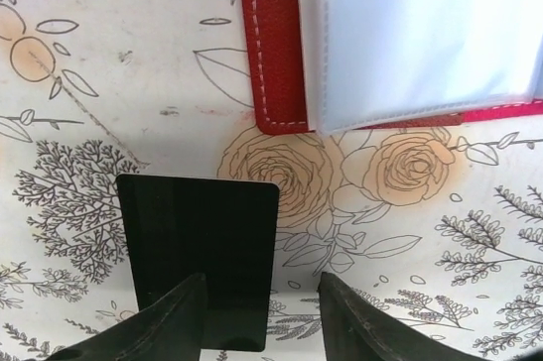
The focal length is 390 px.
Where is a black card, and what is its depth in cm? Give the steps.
Pixel: (190, 226)
Endpoints: (130, 259), (272, 267)
Size in pixels = sqrt((272 - 130)**2 + (267 - 259)**2) = 142 px
Actual size ~ 5.4 cm
Distance from the camera = focal length * actual size / size in pixels = 390 * 5.4 / 142 = 14.8 cm
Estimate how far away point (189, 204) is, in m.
0.132
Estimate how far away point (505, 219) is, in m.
0.134
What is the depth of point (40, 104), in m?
0.114
